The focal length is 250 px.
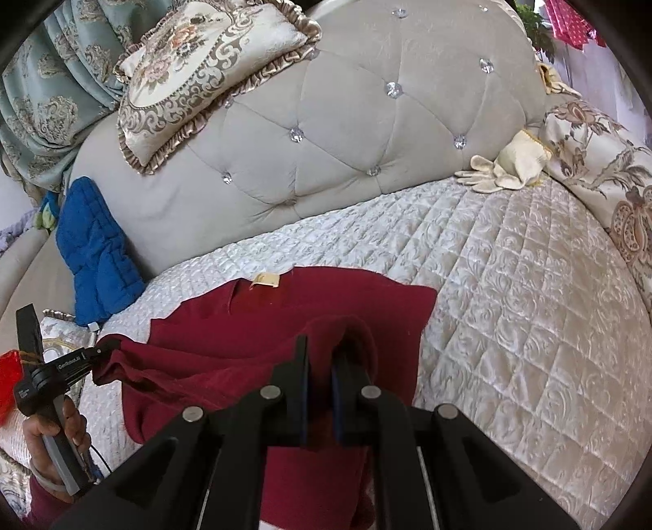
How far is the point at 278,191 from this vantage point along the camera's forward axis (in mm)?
399

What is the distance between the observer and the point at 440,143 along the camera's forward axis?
30.3 centimetres

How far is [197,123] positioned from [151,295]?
432mm

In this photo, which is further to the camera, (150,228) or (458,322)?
(150,228)

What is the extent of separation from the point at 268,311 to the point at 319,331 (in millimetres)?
193

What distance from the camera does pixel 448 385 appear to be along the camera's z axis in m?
0.16

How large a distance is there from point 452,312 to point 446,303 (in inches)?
0.45

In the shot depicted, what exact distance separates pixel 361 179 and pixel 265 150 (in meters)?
0.16

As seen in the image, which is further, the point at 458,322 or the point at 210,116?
the point at 210,116

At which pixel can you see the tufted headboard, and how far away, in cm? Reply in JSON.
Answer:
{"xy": [346, 143], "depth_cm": 32.4}

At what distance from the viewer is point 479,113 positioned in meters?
0.25

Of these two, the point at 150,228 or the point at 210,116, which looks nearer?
the point at 210,116

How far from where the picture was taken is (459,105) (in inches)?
9.87

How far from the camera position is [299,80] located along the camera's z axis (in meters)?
0.28

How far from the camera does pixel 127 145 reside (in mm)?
374

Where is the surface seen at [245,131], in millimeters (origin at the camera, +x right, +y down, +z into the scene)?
(-113, -240, 347)

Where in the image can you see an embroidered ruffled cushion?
[196,69]

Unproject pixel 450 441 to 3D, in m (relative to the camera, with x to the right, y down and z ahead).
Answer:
(0.038, 0.046, 0.052)

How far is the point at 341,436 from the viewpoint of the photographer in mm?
64
